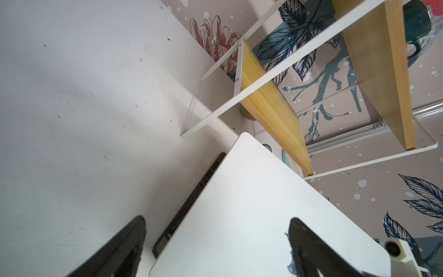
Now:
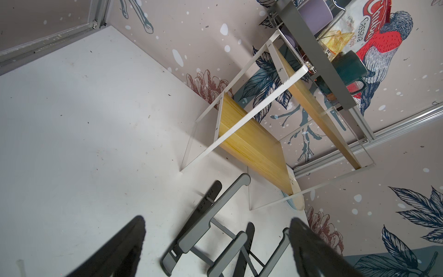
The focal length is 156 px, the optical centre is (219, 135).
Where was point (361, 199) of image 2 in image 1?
[366, 184]
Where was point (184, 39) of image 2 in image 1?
out of view
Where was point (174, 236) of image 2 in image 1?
[172, 216]
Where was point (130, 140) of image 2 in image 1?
[113, 85]
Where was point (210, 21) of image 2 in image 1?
out of view
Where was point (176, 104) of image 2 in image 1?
[177, 53]
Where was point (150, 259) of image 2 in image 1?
hidden
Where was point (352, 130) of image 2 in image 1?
[367, 113]
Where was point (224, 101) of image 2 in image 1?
[244, 49]
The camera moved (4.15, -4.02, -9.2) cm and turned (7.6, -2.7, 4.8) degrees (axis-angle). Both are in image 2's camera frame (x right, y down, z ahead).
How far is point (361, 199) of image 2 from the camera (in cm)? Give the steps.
In image 1: (366, 184)
Lens distortion: small
Corrected for the turn = (366, 184) rotated by (-7.6, 2.7, -4.8) degrees = (393, 197)
Disparity in x = 393 - 361 = 32 px
Pixels from centre = 393 - 219 = 174 px
Depth = (focal length * move right - pixels from centre * move ahead) / disparity = (156 * 4.15 - 174 * (-9.2)) / 32 = (647.4 - (-1600.8)) / 32 = 2248.2 / 32 = 70.3 cm
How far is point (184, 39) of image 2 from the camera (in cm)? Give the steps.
In image 1: out of view, so can't triangulate
Depth by eye: about 57.6 cm
